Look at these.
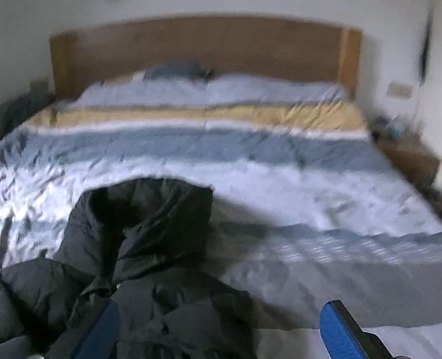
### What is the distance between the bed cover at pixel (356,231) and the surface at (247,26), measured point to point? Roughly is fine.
approx. 1.3 m

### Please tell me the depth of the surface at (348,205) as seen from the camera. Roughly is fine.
approx. 0.7 m

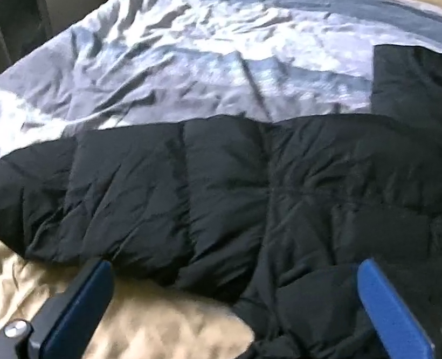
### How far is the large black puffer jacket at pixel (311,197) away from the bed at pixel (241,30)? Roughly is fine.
approx. 0.5 m

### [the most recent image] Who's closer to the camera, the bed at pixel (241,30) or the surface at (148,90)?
the surface at (148,90)

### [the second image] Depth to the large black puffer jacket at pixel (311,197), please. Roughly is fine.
approx. 0.3 m

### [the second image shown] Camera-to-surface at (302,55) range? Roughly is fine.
approx. 0.6 m

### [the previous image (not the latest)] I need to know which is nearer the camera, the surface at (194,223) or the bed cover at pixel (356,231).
the surface at (194,223)

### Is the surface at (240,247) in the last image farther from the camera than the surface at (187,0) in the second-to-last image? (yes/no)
no

